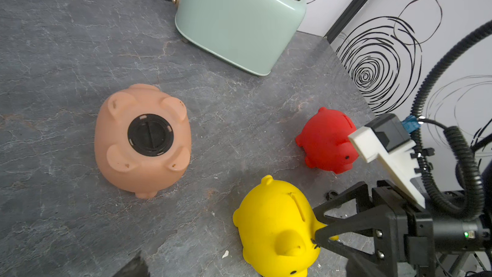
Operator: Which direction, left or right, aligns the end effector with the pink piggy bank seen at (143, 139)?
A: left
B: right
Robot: A
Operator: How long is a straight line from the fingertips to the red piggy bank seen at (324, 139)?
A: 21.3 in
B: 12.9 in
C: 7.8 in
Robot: B
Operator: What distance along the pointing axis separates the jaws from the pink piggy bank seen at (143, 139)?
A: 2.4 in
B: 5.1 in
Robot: B
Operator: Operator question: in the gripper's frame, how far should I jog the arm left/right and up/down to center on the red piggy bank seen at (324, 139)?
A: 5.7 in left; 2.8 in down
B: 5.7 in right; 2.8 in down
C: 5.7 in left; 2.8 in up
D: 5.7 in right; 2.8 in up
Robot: B
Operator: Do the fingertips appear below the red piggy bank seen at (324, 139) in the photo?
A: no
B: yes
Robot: B
